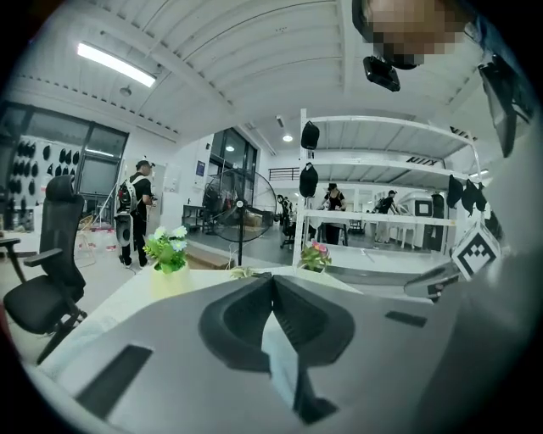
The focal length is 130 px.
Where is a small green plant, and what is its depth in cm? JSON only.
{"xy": [166, 247], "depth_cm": 24.4}
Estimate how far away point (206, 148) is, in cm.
364.4
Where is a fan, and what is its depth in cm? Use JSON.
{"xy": [240, 203], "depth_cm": 124.0}
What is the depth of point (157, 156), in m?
2.236
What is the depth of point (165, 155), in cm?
241.5
